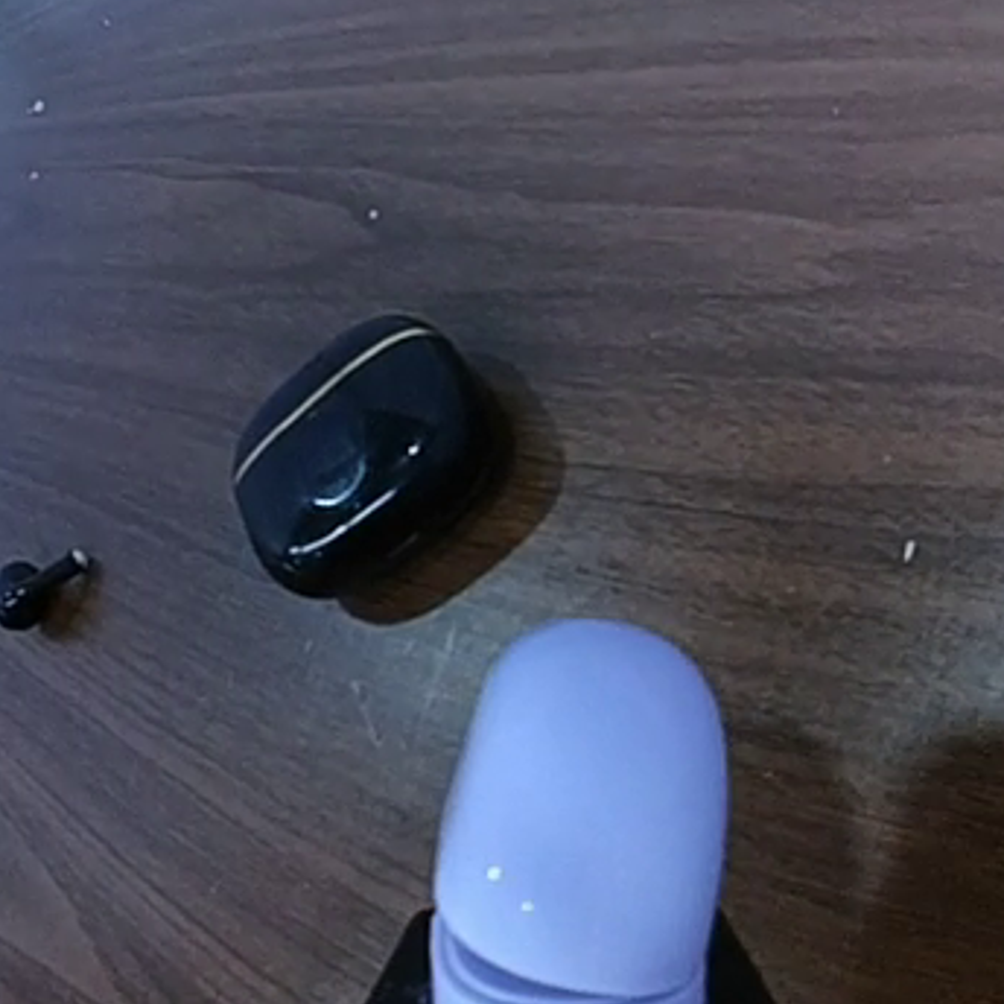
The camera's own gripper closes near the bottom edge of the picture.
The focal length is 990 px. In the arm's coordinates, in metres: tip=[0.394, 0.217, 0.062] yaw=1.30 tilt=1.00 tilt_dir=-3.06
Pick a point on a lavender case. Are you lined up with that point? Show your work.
Lavender case: at (579, 874)
Going straight down, the gripper lands at: (726, 939)
Gap right in the picture ≈ 0.018 m (measured in the arm's xy plane; from this camera angle, the point appears left of the landing spot)
Gap up in the picture ≈ 0.007 m
Picture right, in the arm's axes = (cos(yaw), sin(yaw)) = (cos(1.30), sin(1.30)) = (0.267, 0.964)
Picture up, in the arm's axes = (-sin(yaw), cos(yaw)) = (-0.964, 0.267)
Move = gap right × picture right + gap up × picture up = 0.018 × (0.267, 0.964) + 0.007 × (-0.964, 0.267) = (-0.002, 0.019) m
Target = tip + move = (0.394, 0.217) + (-0.002, 0.019) = (0.392, 0.236) m
Length of the move = √((-0.002)² + 0.019²) = 0.019 m
Lined up (within 0.02 m)? 0.019 < 0.02, so yes
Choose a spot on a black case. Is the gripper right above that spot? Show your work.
Black case: at (354, 459)
Going straight down, the gripper lands at: (726, 939)
Gap right in the picture ≈ -0.053 m
Gap up in the picture ≈ 0.081 m
Picture right, in the arm's axes = (cos(yaw), sin(yaw)) = (cos(1.30), sin(1.30)) = (0.267, 0.964)
Picture up, in the arm's axes = (-sin(yaw), cos(yaw)) = (-0.964, 0.267)
Move = gap right × picture right + gap up × picture up = -0.053 × (0.267, 0.964) + 0.081 × (-0.964, 0.267) = (-0.092, -0.029) m
Target = tip + move = (0.394, 0.217) + (-0.092, -0.029) = (0.302, 0.188) m
Length of the move = √((-0.092)² + (-0.029)²) = 0.096 m
Lined up (within 0.02 m)? 0.096 ≥ 0.02, so no
